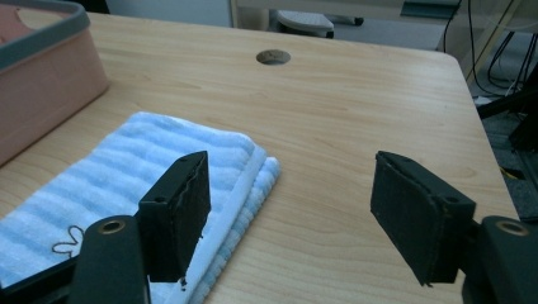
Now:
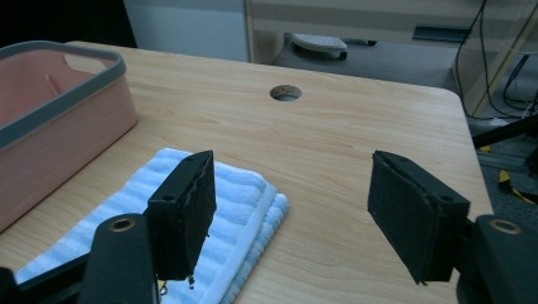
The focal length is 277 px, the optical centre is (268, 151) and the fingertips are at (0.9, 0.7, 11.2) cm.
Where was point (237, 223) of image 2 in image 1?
[222, 188]
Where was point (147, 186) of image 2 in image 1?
[118, 152]
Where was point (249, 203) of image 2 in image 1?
[235, 166]
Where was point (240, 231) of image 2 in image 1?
[225, 197]
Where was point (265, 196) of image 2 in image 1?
[254, 160]
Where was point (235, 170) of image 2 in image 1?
[219, 132]
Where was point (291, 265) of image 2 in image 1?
[284, 233]
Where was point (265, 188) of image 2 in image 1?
[254, 150]
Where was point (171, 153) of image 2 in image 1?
[146, 117]
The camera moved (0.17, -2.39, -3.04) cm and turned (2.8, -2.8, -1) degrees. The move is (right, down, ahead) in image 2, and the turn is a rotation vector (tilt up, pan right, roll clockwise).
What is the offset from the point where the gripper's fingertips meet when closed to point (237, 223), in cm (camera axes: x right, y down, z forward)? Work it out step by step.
Match in image 1: (222, 188)
Lens distortion: small
Without the rotation = (222, 188) rotated by (-2.8, 2.8, 1) degrees = (235, 201)
Parallax in y = 201 - 223 = -22 px
Pixels from centre = 201 - 151 = 50 px
Depth = (focal length × move down - pixels from centre × move ahead) / parallax = (277 × (-2.39) - 50 × (-3.04)) / (-22) = (-662.03 - (-152)) / (-22) = -510.03 / (-22) = 23.2 cm
Right of the camera = (x - centre x) × depth / focal length = (237 - 268) × 23.2 / 277 = -2.6 cm
Down from the camera = (y - centre y) × depth / focal length = (223 - 151) × 23.2 / 277 = 6.0 cm
Offset = (right, down, depth) - fingertips = (-2.6, 6.0, 23.2) - (0.9, 0.7, 11.2) = (-3.5, 5.3, 12.0) cm
Would the fingertips close on that exact spot? no
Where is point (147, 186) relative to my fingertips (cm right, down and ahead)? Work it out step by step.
Match in image 1: (118, 152)
Lens distortion: small
Without the rotation = (118, 152) rotated by (-2.8, 2.8, 1) degrees = (135, 163)
Parallax in y = 163 - 186 = -23 px
Pixels from centre = 163 - 151 = 12 px
Depth = (focal length × move down - pixels from centre × move ahead) / parallax = (277 × (-2.39) - 12 × (-3.04)) / (-23) = (-662.03 - (-36.48)) / (-23) = -625.55 / (-23) = 27.2 cm
Right of the camera = (x - centre x) × depth / focal length = (147 - 268) × 27.2 / 277 = -11.9 cm
Down from the camera = (y - centre y) × depth / focal length = (186 - 151) × 27.2 / 277 = 3.4 cm
Offset = (right, down, depth) - fingertips = (-11.9, 3.4, 27.2) - (0.9, 0.7, 11.2) = (-12.8, 2.7, 16.0) cm
Would the fingertips close on that exact spot? no
